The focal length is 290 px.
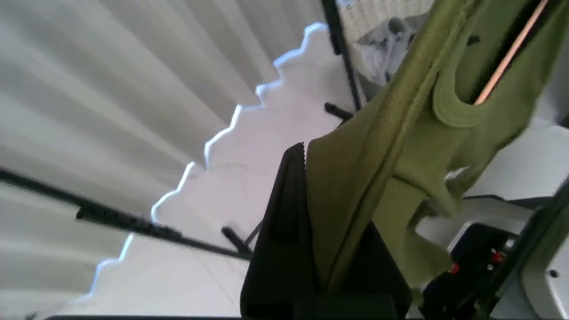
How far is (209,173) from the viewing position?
4.696 feet

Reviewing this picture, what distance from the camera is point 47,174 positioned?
40.31 inches

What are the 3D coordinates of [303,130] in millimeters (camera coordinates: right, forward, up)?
(99, 1349, 143)

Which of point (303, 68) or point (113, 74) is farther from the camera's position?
point (303, 68)

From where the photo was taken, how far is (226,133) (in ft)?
4.915

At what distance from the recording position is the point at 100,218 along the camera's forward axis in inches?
22.31

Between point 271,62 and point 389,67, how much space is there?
80.6 cm

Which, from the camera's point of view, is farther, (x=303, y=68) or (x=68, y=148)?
(x=303, y=68)

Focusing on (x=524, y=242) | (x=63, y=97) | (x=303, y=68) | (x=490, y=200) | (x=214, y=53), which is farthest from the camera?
(x=303, y=68)

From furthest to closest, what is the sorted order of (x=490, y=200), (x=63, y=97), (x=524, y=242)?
(x=63, y=97), (x=490, y=200), (x=524, y=242)

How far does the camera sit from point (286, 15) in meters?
1.414

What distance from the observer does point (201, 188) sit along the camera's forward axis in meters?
1.409

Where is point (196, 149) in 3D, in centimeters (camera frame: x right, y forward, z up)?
(-41.6, 140.9, 5.4)

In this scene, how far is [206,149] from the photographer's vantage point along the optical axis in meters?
1.469

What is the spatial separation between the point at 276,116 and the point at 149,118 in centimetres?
57.8

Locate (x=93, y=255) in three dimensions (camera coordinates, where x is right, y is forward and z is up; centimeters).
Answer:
(-87.1, 132.4, -43.8)

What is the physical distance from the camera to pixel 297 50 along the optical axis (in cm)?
156.6

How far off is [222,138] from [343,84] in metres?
0.657

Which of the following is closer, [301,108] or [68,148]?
[68,148]

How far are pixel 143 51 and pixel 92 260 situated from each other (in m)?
1.004

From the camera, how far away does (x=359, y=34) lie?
3.450 feet

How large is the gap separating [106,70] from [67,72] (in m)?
0.115

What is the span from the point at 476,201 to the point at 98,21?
1.236 m
